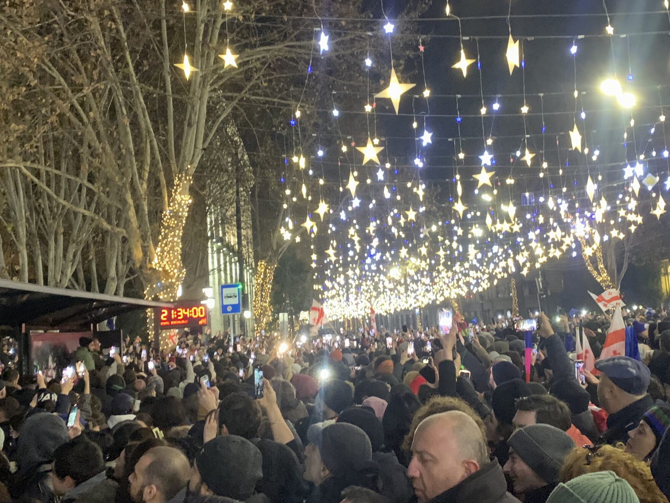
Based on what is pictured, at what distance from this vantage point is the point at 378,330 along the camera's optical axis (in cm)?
7508

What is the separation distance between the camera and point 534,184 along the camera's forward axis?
168 ft

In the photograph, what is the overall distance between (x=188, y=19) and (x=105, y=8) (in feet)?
11.0

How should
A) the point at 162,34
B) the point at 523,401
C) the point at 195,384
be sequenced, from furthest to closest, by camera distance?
the point at 162,34 > the point at 195,384 > the point at 523,401

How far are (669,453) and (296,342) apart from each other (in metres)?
31.0

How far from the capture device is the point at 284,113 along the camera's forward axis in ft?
84.6

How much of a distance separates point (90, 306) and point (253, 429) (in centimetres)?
1207

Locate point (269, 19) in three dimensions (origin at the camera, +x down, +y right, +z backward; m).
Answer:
(-6.22, -1.75, -21.14)

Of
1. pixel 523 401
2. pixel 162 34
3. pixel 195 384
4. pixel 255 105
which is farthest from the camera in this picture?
pixel 255 105

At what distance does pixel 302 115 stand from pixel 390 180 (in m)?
23.5

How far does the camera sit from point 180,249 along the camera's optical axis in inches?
828

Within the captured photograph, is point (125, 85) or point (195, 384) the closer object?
point (195, 384)

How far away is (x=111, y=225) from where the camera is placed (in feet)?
74.6

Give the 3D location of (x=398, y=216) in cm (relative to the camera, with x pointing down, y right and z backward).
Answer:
(-207, 374, -4630)

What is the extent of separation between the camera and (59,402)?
27.5 ft

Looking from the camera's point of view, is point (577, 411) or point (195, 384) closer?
point (577, 411)

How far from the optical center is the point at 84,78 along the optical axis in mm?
17901

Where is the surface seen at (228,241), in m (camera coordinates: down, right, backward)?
(-0.62, -6.70, -50.38)

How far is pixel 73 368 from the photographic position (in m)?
10.3

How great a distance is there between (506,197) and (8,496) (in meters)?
56.5

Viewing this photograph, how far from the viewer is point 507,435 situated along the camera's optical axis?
572 centimetres

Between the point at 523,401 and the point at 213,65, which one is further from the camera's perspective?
the point at 213,65

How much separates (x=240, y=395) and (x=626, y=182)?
1855 inches
